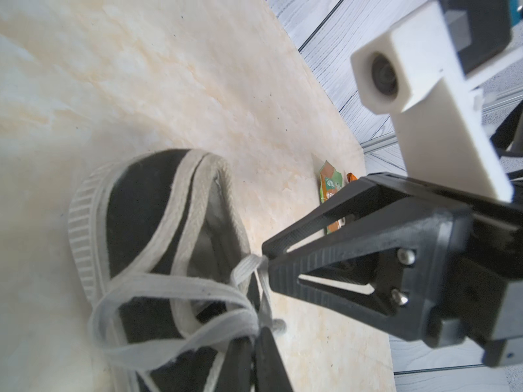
end effector tip to the shoe distance: 1.8 in
